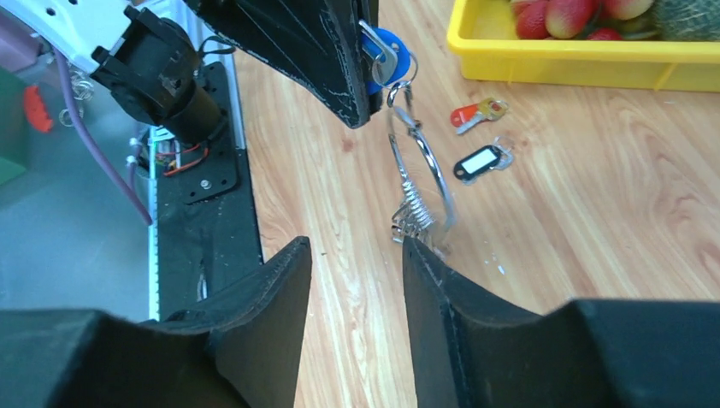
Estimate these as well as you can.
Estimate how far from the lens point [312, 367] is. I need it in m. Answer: 0.321
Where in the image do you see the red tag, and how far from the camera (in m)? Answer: [469, 111], 0.375 m
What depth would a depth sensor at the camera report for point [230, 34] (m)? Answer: 0.142
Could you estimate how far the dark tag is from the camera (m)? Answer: 0.352
